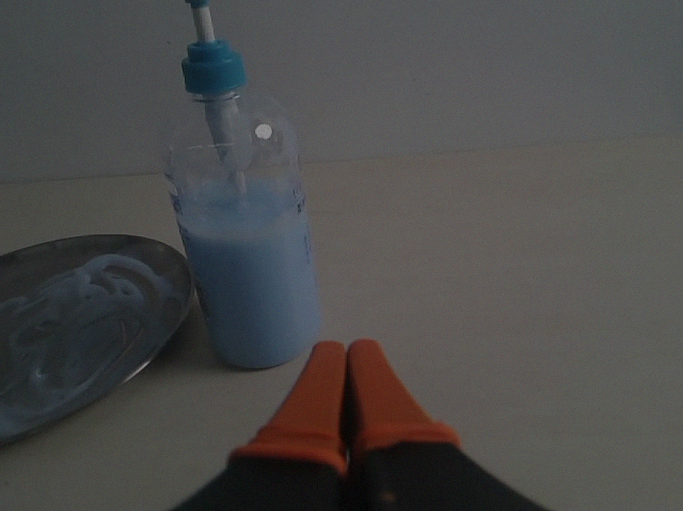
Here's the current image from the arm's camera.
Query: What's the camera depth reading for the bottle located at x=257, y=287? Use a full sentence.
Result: The bottle located at x=257, y=287 has a depth from the camera of 34.0 centimetres.
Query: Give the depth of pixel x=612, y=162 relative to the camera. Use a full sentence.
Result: From where the picture was taken, pixel x=612, y=162 is about 60.9 centimetres away.
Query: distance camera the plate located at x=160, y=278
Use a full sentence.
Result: The plate located at x=160, y=278 has a depth from the camera of 48.6 centimetres.
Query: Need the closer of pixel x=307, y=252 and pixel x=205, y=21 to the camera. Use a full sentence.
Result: Between pixel x=307, y=252 and pixel x=205, y=21, the lens is nearest to pixel x=205, y=21.
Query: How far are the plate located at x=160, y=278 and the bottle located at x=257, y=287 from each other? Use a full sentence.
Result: Taking depth into account, the plate located at x=160, y=278 and the bottle located at x=257, y=287 are 18.4 centimetres apart.
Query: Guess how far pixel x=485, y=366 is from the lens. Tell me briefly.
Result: The depth of pixel x=485, y=366 is 36.4 centimetres.
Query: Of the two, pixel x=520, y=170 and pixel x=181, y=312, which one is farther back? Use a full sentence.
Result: Measured from the camera, the farther of pixel x=520, y=170 and pixel x=181, y=312 is pixel x=520, y=170.
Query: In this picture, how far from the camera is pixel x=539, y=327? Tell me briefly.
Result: The depth at pixel x=539, y=327 is 39.1 centimetres.
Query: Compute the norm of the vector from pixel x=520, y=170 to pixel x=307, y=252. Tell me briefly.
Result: From pixel x=520, y=170 to pixel x=307, y=252 it is 35.4 centimetres.
